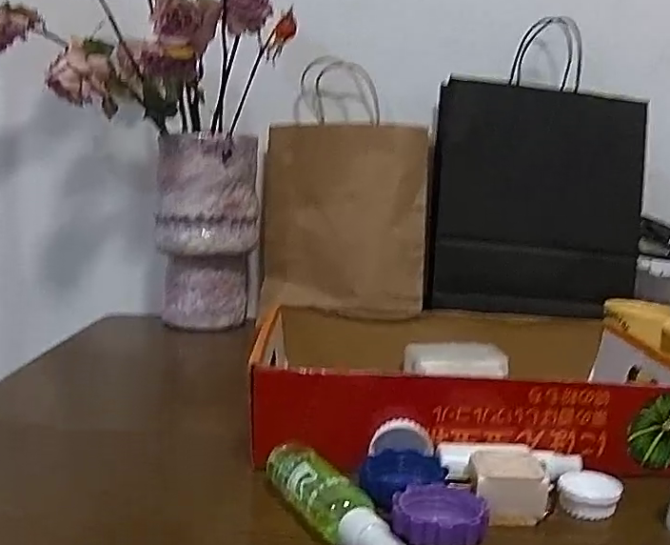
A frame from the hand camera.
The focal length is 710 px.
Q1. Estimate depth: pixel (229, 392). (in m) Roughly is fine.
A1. 0.63 m

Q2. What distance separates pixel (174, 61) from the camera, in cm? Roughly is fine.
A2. 74 cm

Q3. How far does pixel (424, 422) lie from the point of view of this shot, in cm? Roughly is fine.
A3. 45 cm

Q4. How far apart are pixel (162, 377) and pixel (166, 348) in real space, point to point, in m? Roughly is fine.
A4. 0.12 m

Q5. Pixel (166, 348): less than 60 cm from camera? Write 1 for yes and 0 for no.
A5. 0

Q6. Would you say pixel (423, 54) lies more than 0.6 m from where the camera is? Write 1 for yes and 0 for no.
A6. 1

